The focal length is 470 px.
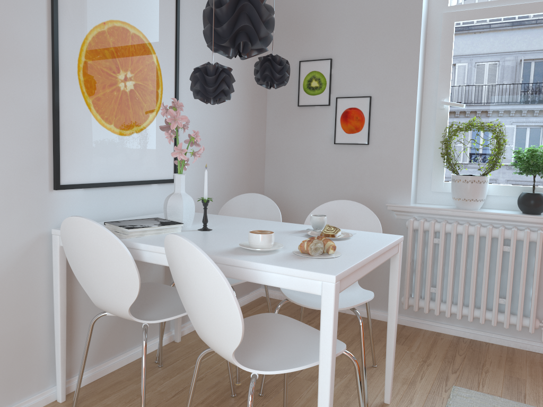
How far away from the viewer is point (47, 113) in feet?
6.44

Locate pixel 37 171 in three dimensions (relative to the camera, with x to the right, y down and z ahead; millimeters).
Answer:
(-908, -111, 1944)

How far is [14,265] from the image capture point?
1.89 m

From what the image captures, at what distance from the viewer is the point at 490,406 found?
2.12 metres

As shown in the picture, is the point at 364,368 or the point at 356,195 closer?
the point at 364,368

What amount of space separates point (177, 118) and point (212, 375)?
127cm

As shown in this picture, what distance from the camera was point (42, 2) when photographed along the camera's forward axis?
1.90 m

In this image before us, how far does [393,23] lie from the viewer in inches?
120

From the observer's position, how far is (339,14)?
3221 millimetres

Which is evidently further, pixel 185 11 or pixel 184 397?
pixel 185 11

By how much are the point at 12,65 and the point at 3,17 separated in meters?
0.17

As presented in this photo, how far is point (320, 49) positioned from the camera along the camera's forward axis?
331 centimetres

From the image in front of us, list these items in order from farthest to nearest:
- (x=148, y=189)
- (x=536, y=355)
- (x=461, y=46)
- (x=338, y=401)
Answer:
(x=461, y=46) → (x=536, y=355) → (x=148, y=189) → (x=338, y=401)

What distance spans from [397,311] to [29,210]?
163 centimetres

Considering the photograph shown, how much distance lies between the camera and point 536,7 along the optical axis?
2.78 metres

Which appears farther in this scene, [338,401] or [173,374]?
[173,374]

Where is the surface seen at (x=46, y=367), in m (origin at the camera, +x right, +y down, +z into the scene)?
(-0.92, 0.74, 2.05)

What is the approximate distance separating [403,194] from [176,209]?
166 centimetres

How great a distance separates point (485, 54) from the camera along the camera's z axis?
2941 mm

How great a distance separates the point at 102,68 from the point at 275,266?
134 centimetres

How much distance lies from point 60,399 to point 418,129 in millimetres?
2560

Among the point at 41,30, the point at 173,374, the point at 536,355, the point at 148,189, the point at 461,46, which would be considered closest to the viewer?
the point at 41,30

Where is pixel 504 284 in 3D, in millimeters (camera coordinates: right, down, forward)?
(1484, 518, 2827)
